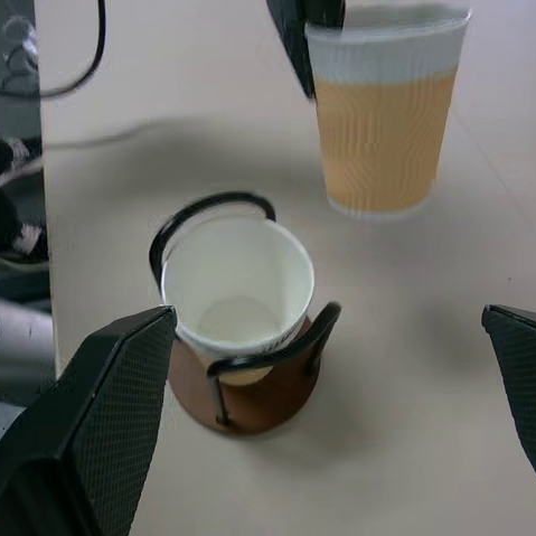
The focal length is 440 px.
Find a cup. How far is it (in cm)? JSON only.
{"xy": [257, 297], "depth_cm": 27.2}
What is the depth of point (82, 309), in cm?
31.0
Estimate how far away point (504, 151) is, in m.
0.421
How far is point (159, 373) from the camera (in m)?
0.090
